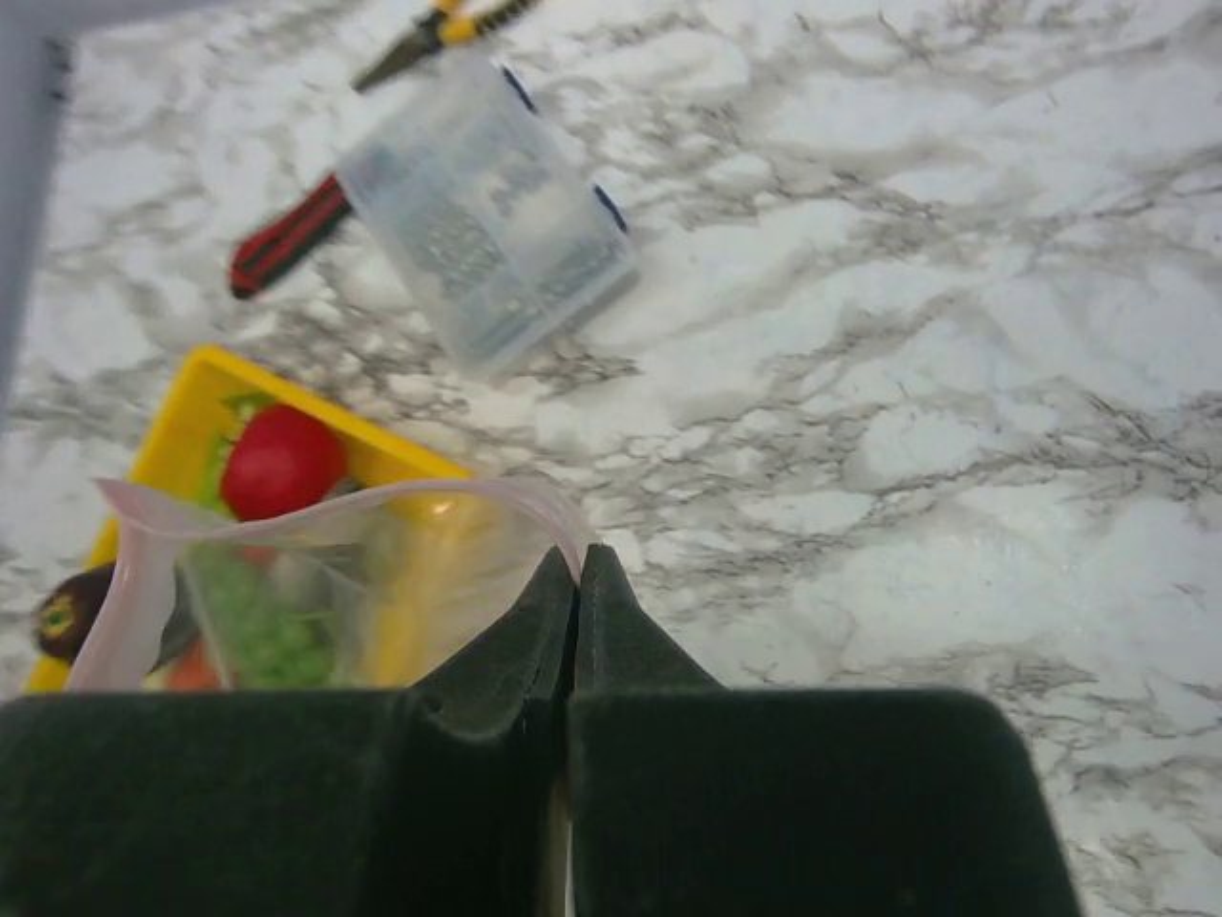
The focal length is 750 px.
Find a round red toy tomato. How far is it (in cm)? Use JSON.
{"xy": [287, 459], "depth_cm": 46.4}
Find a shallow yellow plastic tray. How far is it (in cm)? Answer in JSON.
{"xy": [172, 459], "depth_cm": 51.8}
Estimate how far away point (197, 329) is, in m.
0.589
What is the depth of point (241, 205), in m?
0.598
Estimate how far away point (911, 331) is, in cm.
44.7
